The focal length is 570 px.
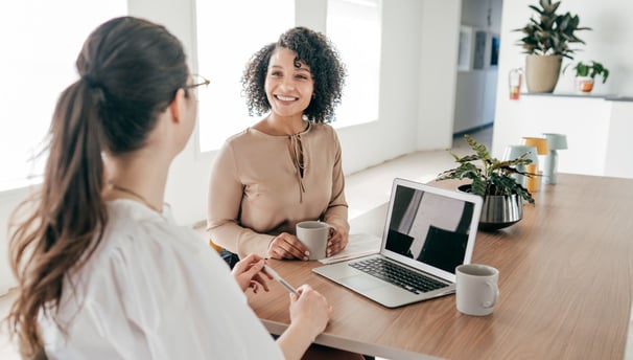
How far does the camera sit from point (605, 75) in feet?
17.7

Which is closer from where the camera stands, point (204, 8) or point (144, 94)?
point (144, 94)

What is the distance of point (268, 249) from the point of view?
1.55 meters

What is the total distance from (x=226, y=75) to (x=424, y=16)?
467 cm

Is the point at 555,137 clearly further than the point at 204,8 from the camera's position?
No

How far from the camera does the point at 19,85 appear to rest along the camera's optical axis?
9.86 feet

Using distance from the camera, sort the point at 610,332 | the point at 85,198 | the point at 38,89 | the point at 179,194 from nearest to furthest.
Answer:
the point at 85,198, the point at 610,332, the point at 38,89, the point at 179,194

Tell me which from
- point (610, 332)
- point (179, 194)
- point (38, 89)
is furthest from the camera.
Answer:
point (179, 194)

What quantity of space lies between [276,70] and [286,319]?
99 centimetres

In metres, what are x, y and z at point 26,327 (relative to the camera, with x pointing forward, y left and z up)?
(0.81, 0.42, -0.21)

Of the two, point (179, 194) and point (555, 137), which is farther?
point (179, 194)

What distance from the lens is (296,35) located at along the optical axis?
75.9 inches

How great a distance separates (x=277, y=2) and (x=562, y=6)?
2.87 m

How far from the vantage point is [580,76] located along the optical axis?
17.8 feet

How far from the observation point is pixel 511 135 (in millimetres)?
6129

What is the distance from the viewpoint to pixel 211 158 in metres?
4.38

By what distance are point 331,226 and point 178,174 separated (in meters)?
2.58

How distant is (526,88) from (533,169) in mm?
3827

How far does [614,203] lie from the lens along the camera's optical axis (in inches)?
85.7

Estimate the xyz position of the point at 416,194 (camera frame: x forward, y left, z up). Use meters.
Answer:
(1.46, -0.26, -0.04)

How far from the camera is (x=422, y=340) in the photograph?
1065mm

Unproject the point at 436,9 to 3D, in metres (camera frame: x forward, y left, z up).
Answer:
(8.22, -1.74, 2.47)

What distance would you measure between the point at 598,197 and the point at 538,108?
3404 millimetres
